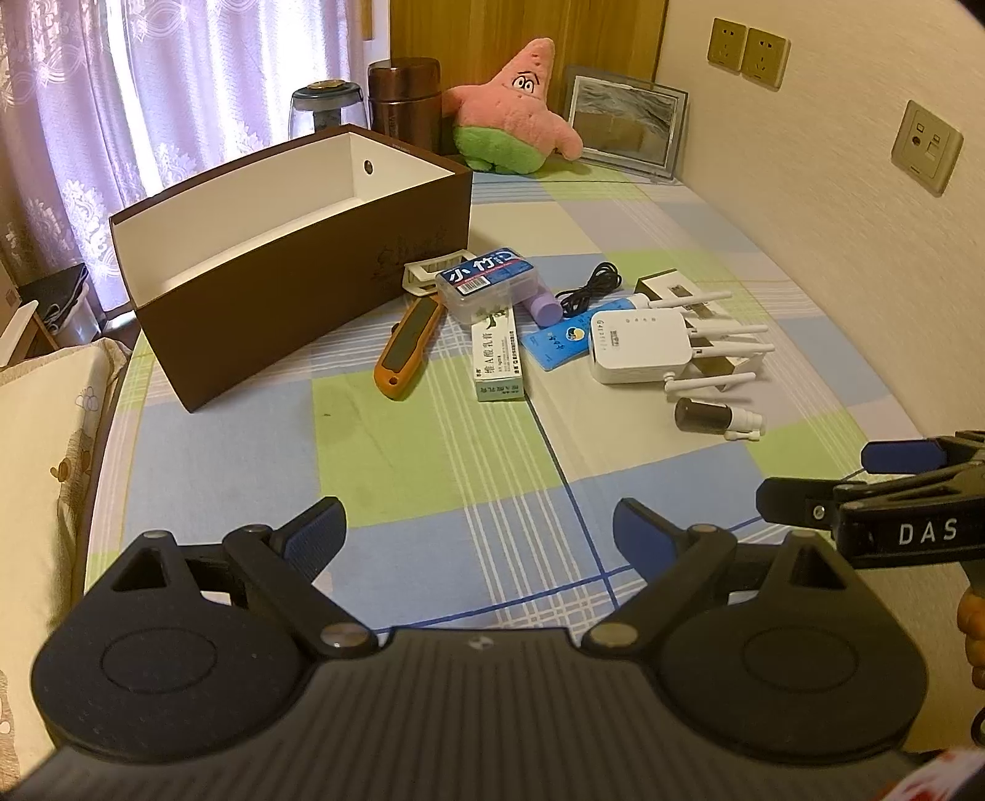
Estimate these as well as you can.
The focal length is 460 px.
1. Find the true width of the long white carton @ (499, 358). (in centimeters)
3.9 cm
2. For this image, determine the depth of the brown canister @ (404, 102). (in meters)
0.561 m
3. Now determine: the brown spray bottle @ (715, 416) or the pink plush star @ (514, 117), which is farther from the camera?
The pink plush star
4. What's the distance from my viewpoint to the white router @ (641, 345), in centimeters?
37.2 cm
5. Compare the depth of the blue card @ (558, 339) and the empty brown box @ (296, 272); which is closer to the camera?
The empty brown box
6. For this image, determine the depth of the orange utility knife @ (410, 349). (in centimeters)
39.1 cm
